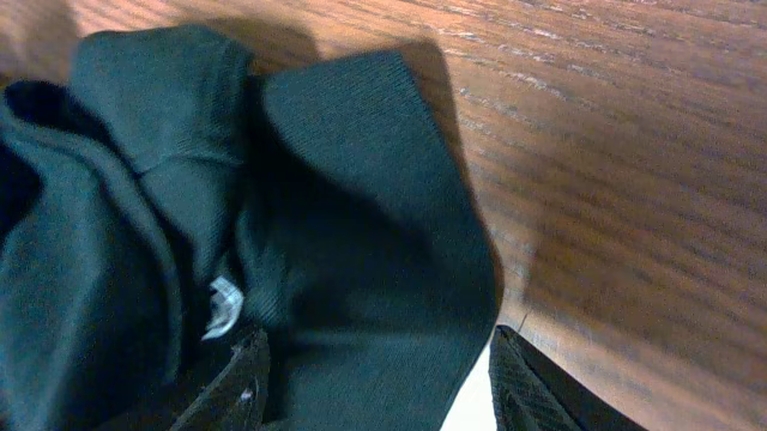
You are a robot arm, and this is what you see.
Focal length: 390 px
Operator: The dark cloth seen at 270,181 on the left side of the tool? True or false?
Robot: True.
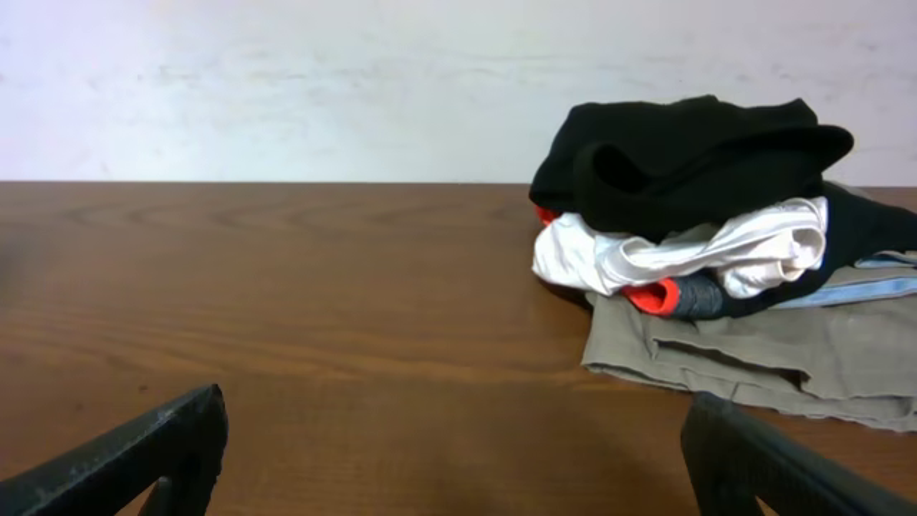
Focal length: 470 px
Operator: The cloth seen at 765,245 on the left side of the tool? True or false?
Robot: False.
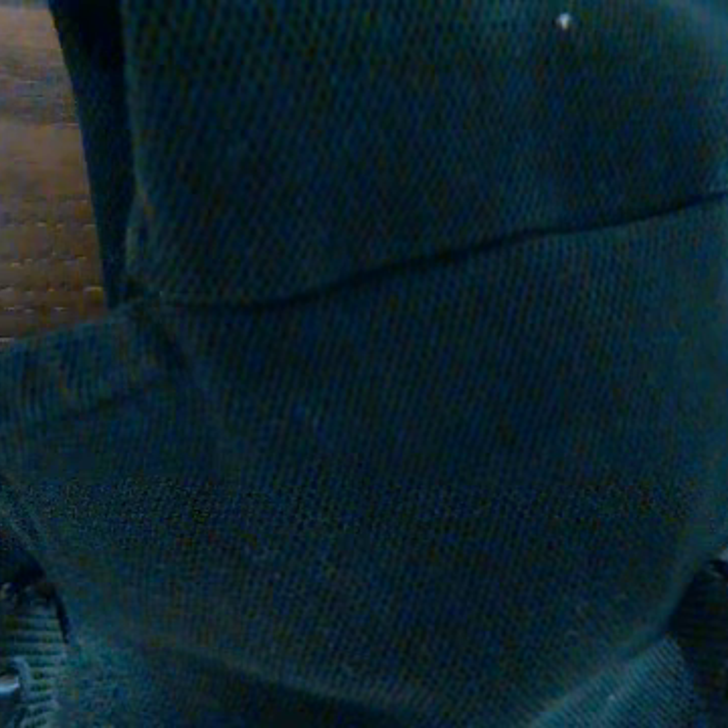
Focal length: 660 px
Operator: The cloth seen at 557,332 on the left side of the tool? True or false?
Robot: False.
